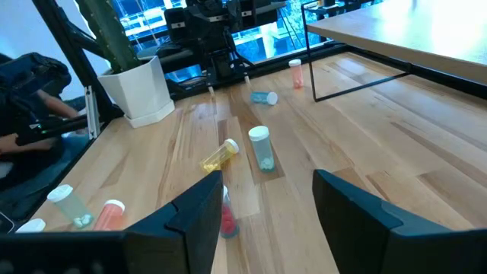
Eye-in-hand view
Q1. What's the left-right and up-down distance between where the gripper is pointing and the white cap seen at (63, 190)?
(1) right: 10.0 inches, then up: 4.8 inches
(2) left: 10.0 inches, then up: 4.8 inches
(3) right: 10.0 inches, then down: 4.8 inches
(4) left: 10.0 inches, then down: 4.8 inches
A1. (4)

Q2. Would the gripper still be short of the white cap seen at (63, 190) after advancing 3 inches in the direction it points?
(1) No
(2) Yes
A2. (2)

